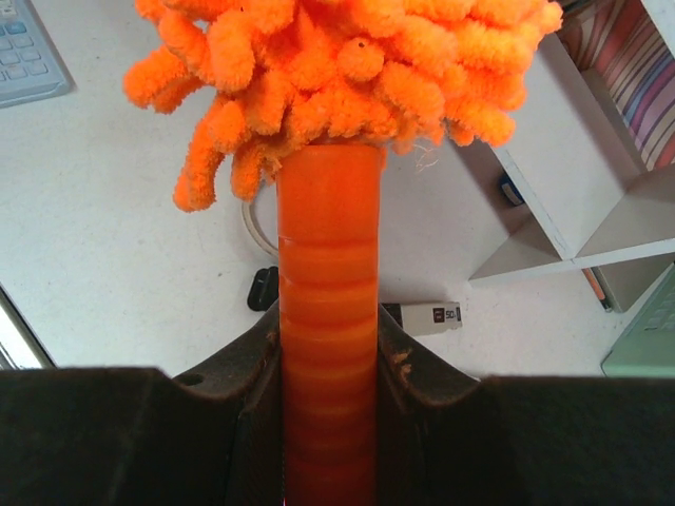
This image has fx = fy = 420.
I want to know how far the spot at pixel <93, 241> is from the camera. Its depth is about 29.8 cm.
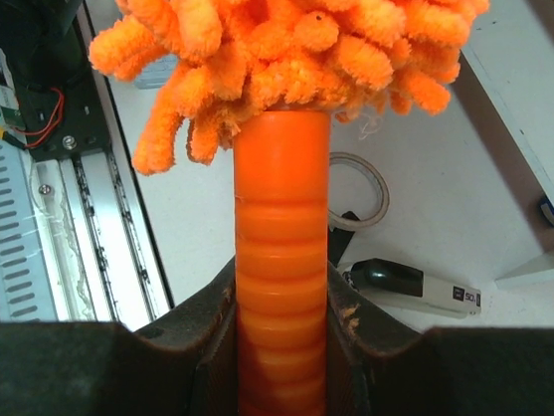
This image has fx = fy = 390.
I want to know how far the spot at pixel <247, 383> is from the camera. Its depth is about 9.5 cm.
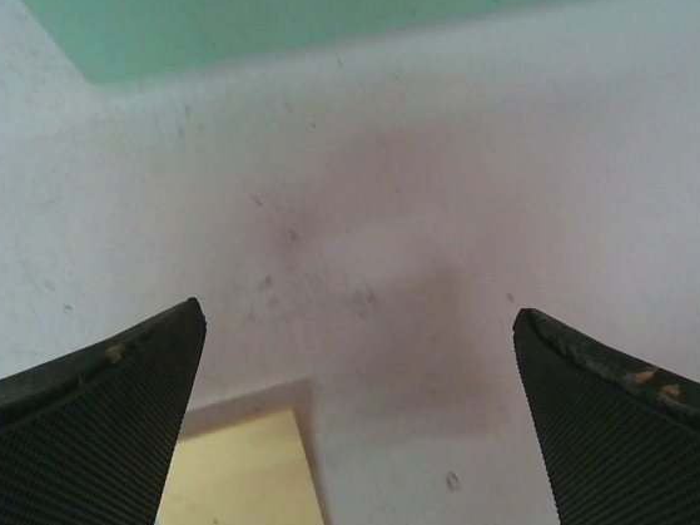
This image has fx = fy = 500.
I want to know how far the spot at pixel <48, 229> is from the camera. Its depth is about 19.9 cm.
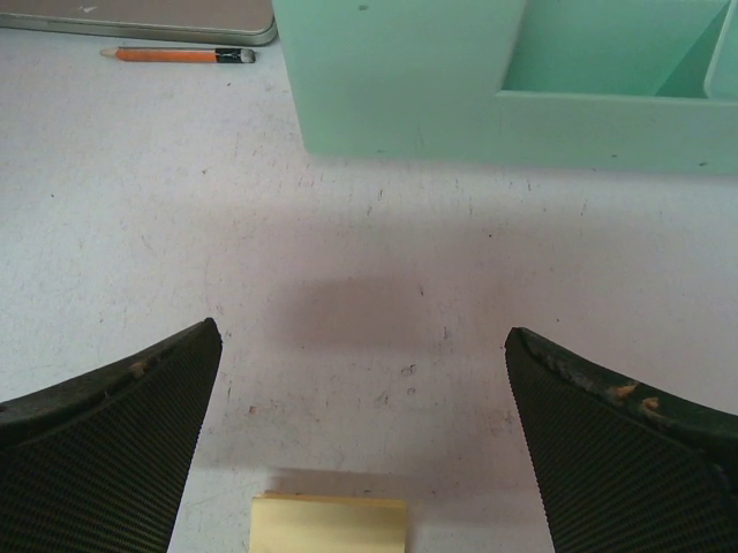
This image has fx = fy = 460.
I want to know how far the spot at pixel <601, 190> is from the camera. Its depth is about 21.3 cm.
